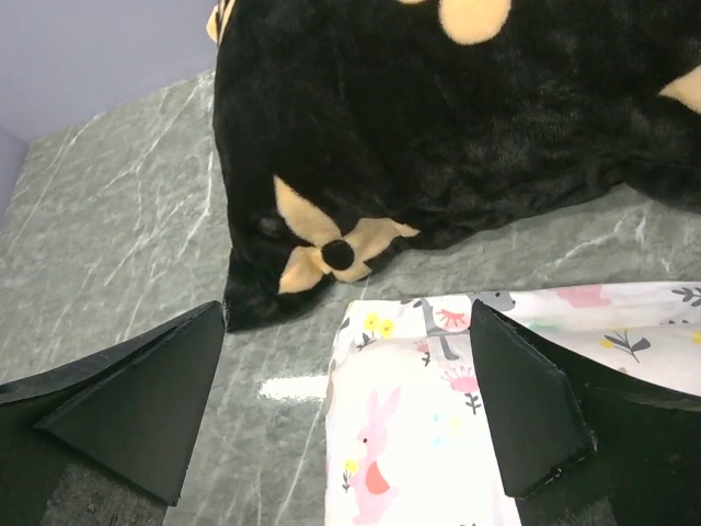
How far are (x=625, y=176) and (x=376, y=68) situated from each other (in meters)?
0.213

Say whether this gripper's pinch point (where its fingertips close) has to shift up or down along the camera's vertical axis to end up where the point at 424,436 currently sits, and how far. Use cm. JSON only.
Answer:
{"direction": "down", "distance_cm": 8.5}

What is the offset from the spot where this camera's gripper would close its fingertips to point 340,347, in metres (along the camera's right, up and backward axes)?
(-0.010, -0.052, -0.199)

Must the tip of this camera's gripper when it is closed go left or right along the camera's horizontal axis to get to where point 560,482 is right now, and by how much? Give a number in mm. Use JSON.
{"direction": "right", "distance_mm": 44}

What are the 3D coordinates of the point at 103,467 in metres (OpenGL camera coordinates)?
(-0.049, -0.040, -0.082)

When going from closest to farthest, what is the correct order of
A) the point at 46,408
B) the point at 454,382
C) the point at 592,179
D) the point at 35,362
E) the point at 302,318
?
the point at 46,408 < the point at 454,382 < the point at 592,179 < the point at 302,318 < the point at 35,362

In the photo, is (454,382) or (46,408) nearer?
(46,408)

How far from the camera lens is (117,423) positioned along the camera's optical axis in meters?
0.086

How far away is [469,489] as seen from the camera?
230mm

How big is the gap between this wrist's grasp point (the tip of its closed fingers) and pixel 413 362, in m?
0.149

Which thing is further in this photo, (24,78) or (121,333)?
(24,78)

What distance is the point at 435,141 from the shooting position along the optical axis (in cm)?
30.8

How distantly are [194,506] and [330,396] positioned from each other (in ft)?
0.654

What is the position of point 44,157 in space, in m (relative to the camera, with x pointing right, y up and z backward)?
(-0.570, 0.187, -0.770)

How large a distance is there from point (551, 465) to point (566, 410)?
0.015 meters

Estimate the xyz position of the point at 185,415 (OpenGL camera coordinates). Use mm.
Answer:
(-48, -43, -119)

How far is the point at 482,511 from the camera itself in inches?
8.81

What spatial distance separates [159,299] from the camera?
521mm

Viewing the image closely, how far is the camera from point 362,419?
285 millimetres

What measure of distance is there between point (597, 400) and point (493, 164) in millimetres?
267

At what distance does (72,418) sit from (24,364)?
66.1cm

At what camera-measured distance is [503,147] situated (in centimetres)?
29.9

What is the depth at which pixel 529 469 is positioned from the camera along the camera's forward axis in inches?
3.79

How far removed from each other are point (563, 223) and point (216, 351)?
31.9cm

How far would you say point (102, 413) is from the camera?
0.081 metres

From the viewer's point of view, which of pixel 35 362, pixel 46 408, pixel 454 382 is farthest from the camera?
pixel 35 362

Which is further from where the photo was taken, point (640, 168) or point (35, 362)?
point (35, 362)
